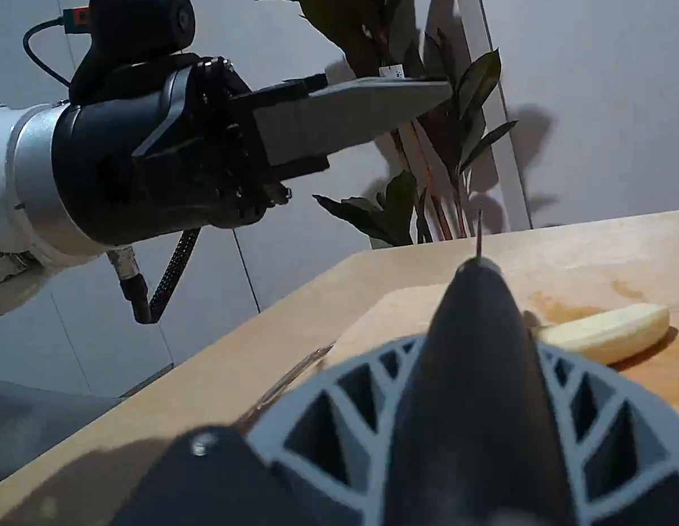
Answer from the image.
Between the handle at (476, 411) and the spot at (645, 133), the one more in the foreground is the handle at (476, 411).
The spot at (97, 310) and the handle at (476, 411) sit about 8 ft from each other.
The camera is separated from the spot at (277, 226) by 8 ft.
